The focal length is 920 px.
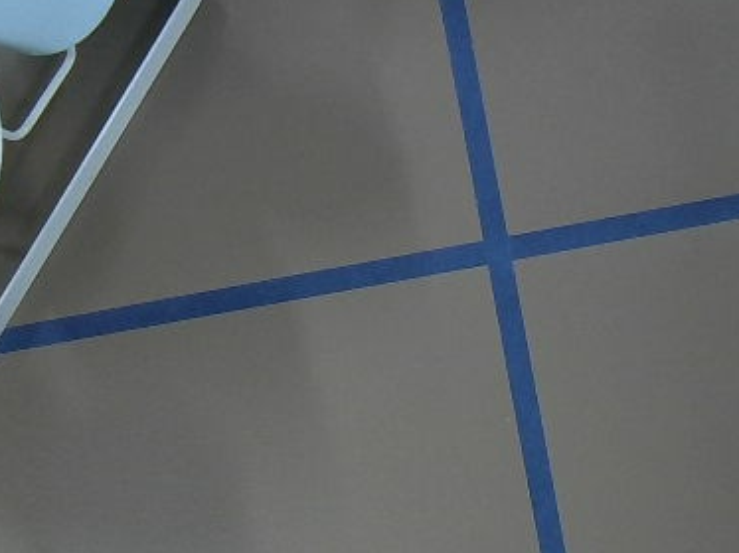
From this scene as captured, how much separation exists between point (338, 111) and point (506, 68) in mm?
70

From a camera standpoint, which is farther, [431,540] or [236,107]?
[236,107]

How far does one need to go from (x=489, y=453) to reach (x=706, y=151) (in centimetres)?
14.8

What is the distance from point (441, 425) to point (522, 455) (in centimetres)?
3.4

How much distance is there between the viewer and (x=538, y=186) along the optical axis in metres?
0.369

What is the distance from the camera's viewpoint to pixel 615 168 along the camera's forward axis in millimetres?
367

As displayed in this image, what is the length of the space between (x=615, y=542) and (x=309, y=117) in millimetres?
209

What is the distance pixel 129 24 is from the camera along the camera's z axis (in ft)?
1.274

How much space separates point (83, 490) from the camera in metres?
0.371

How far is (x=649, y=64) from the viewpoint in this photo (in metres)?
0.370

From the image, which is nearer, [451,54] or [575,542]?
[575,542]

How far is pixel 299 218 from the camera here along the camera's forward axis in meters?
0.376

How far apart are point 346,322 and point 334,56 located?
0.108 metres

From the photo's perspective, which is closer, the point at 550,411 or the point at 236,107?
the point at 550,411

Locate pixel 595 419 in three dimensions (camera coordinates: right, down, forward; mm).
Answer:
(90, 57, 356)

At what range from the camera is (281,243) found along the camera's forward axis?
375mm

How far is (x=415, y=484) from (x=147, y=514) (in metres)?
0.108

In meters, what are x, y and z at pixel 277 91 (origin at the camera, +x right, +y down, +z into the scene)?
(-0.037, -0.074, 0.382)

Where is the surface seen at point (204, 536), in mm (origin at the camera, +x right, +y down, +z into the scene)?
(-66, 104, 364)

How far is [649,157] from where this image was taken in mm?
366

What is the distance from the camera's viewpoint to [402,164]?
374mm
